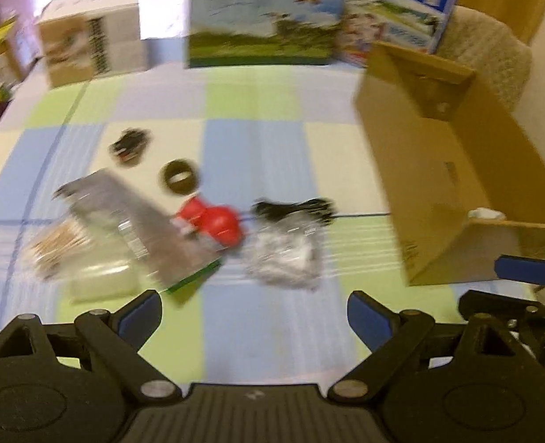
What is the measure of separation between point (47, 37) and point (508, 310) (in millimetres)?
628

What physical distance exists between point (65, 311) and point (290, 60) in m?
0.55

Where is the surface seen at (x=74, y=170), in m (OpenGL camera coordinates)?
(-0.253, 0.064, -0.364)

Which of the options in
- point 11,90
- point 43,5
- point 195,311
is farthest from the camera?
point 43,5

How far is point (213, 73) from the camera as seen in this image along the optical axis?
52.1 centimetres

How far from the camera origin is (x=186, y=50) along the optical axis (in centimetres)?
48.8

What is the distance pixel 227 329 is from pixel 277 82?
1.373 feet

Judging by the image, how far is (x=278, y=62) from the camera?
0.56 metres

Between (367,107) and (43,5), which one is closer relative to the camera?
(367,107)

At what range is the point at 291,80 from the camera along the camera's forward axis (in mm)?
544

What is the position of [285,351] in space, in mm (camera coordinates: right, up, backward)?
(13, -121, -290)

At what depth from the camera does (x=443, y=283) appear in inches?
14.02

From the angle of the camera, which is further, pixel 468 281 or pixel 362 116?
pixel 362 116

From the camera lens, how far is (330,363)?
28.9cm

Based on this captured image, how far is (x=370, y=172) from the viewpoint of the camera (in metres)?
0.44

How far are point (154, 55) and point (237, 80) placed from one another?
178mm

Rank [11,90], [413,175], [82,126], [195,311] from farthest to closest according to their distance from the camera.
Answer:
[11,90]
[82,126]
[413,175]
[195,311]

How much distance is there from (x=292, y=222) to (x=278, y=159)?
121mm

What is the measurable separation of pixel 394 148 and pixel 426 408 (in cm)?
38.0

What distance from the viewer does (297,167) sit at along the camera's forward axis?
1.398 feet

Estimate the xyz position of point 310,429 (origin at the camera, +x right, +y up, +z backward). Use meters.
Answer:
(0.007, -0.037, -0.050)

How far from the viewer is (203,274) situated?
322 mm
